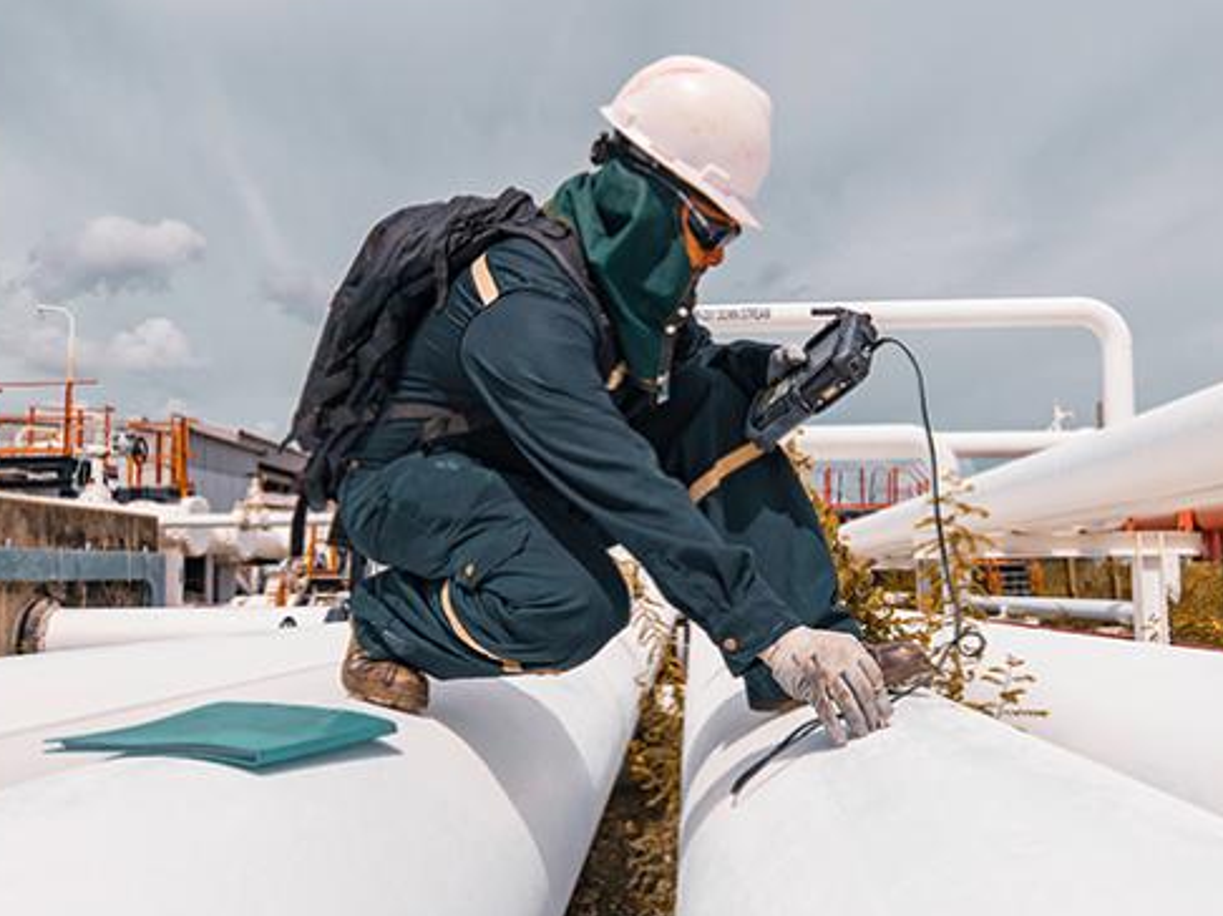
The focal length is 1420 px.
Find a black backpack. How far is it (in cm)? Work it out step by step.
Pixel: (396, 313)
Edge pixels: (295, 552), (509, 189)
Size in pixels = sqrt((509 - 295)^2 + (552 - 189)^2) = 421 px
Real size: about 55.1 cm
Distance = focal length * real size / size in pixels = 1420 * 55.1 / 421 = 185.8 cm
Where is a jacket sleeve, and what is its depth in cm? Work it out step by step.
Pixel: (612, 469)
Edge pixels: (486, 308), (763, 645)
Size in pixels = sqrt((763 - 486)^2 + (645 - 308)^2) = 436 px
Real size: about 50.1 cm
Distance = focal length * real size / size in pixels = 1420 * 50.1 / 436 = 163.2 cm
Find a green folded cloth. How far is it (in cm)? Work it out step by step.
Pixel: (240, 733)
Edge pixels: (51, 741), (393, 726)
Size in pixels = sqrt((393 - 51)^2 + (741 - 726)^2) = 342 px
Real size: about 35.2 cm
Distance = focal length * real size / size in pixels = 1420 * 35.2 / 342 = 146.2 cm
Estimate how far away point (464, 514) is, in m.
1.840
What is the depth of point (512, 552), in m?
1.802
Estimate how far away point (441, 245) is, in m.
1.786
